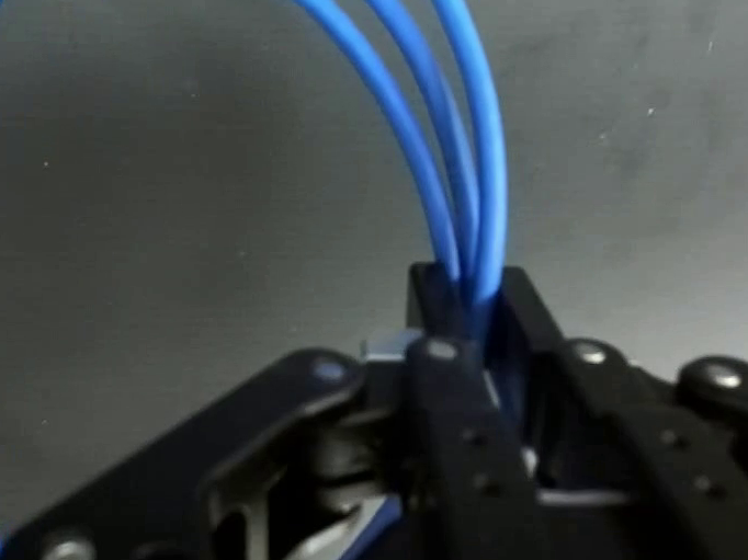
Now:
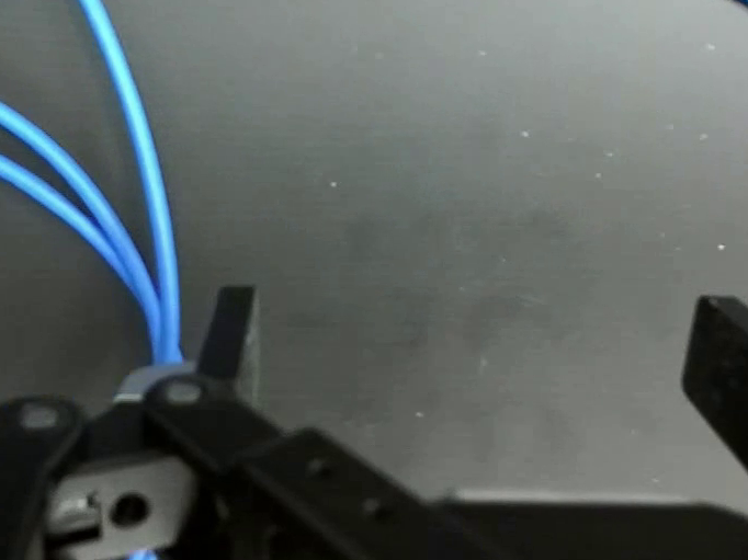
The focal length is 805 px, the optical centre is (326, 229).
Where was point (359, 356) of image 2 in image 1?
[588, 69]
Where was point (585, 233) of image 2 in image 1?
out of view
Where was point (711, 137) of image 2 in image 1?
out of view
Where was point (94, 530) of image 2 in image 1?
on the gripper
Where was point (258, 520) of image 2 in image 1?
on the gripper
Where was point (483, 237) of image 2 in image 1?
out of view
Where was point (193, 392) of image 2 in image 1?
on the gripper
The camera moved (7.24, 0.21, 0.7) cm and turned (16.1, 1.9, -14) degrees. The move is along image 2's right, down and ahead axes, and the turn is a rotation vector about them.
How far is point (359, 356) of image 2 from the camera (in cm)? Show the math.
Match in image 1: (588, 69)
Lens distortion: small
Corrected for the turn = (588, 69) rotated by (-16.1, -1.9, 14) degrees = (561, 359)
Disparity in x = 561 - 359 = 202 px
Pixels from centre = 561 - 326 = 235 px
Depth = (focal length · move right - pixels from centre · move ahead) / disparity = (805 · 7.24 - 235 · 0.7) / 202 = (5828.2 - 164.5) / 202 = 5663.7 / 202 = 28.0 cm
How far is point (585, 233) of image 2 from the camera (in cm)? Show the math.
Match in image 1: out of view, so can't triangulate
Depth by eye ≈ 27.6 cm
